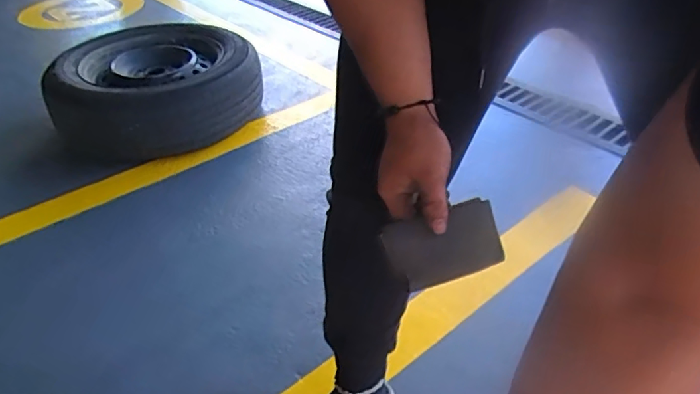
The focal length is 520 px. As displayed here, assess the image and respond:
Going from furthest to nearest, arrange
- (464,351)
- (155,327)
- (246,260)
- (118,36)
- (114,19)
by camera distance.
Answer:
(114,19) → (118,36) → (246,260) → (155,327) → (464,351)

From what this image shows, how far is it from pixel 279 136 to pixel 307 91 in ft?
0.990

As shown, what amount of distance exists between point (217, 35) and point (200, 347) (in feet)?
3.657

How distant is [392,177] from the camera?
1.662 feet

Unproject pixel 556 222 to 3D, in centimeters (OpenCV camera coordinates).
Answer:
(64.0, 8.1, 163.1)

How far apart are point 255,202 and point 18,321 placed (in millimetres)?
575

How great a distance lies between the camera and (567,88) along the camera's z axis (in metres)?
1.651

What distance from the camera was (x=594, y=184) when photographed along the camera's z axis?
5.362 ft

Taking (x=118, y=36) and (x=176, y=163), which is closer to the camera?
(x=176, y=163)

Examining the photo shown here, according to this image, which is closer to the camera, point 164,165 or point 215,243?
point 215,243

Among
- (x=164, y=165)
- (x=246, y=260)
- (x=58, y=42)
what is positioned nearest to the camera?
(x=246, y=260)

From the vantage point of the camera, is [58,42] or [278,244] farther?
[58,42]

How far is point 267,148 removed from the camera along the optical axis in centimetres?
155.5

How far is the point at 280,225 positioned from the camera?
1.274 meters

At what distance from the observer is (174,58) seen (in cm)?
168.2

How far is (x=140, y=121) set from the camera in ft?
4.666

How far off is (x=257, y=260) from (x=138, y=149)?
491 millimetres

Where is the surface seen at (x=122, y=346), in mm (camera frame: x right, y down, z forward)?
(-457, 299, 1031)

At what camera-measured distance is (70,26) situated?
2387 millimetres

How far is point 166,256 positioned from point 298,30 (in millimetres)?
1391

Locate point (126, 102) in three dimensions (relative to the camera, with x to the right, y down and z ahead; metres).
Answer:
(-0.625, -0.263, 1.445)

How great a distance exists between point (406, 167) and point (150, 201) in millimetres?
975

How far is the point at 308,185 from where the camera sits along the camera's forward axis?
1.402m
